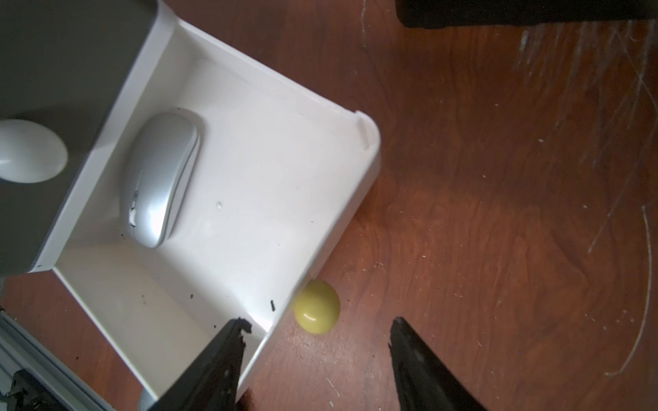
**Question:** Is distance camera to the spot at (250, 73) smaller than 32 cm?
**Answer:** Yep

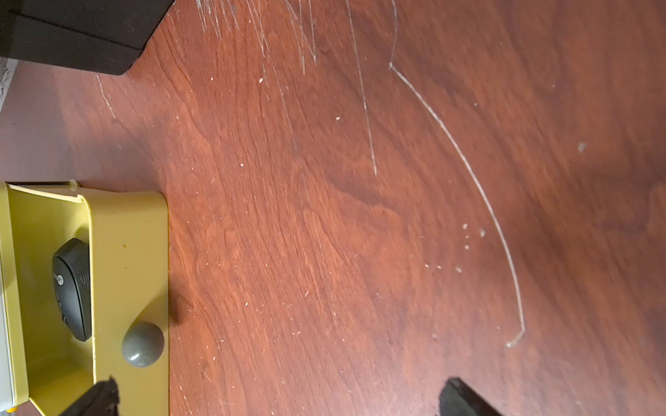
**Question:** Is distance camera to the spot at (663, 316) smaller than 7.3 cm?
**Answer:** Nope

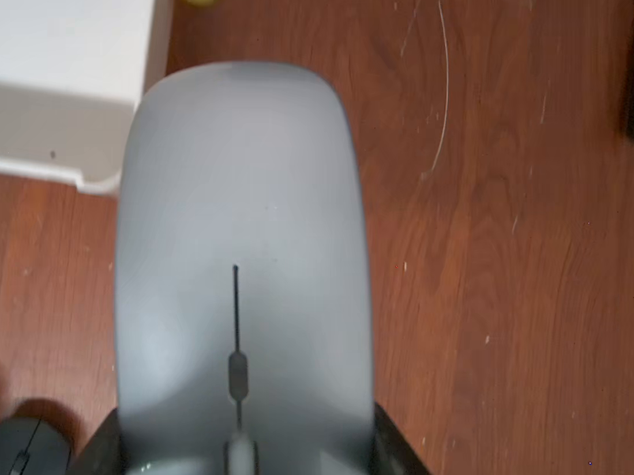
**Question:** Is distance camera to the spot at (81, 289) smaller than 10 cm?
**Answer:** Nope

